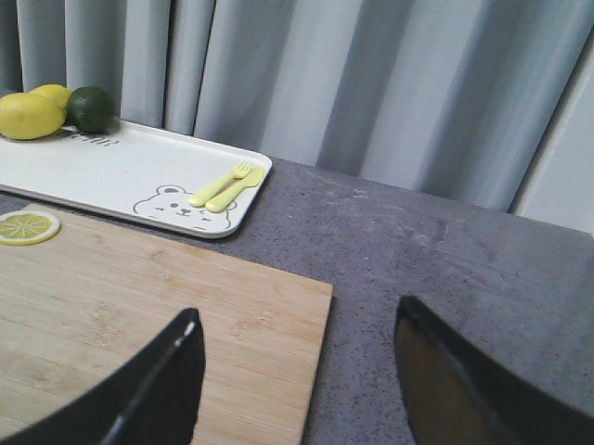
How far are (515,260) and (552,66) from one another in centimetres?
28.0

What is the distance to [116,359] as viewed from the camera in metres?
0.326

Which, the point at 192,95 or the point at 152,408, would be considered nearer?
the point at 152,408

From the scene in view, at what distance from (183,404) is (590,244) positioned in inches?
29.91

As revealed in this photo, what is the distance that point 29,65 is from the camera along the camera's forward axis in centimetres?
81.2

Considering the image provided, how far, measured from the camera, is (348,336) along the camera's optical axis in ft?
1.353

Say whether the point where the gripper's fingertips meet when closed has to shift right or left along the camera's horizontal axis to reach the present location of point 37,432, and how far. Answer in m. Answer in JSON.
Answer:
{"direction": "left", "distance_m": 0.039}

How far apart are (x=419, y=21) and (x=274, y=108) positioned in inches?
10.57

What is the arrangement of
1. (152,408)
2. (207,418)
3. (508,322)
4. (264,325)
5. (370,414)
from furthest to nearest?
(508,322), (264,325), (370,414), (207,418), (152,408)

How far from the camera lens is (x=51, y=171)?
569 millimetres

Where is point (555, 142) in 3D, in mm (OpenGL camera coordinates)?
(383, 102, -676)

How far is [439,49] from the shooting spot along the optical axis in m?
0.676

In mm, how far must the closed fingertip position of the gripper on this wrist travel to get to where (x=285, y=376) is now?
238

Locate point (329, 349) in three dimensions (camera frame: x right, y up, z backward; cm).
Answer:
(3.1, -11.8, -39.2)

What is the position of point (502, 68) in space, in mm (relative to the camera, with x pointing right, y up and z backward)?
(311, 214, -687)

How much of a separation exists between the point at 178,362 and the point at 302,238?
0.461 meters

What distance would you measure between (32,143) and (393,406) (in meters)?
0.565

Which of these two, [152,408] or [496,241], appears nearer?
[152,408]

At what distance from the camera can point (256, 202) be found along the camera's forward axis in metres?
0.608

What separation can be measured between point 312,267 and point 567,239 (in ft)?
1.430

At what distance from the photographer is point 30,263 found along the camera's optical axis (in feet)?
1.297

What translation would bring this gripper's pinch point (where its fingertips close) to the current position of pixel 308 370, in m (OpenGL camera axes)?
(0.008, -0.088, -0.230)

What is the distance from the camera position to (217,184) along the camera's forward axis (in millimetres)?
608

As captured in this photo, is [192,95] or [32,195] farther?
[192,95]

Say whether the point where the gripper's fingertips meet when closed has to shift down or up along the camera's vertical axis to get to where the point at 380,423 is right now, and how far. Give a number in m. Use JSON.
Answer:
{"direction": "down", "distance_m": 0.123}

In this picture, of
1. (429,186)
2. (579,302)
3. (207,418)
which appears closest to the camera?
(207,418)

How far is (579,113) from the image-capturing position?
0.651 m
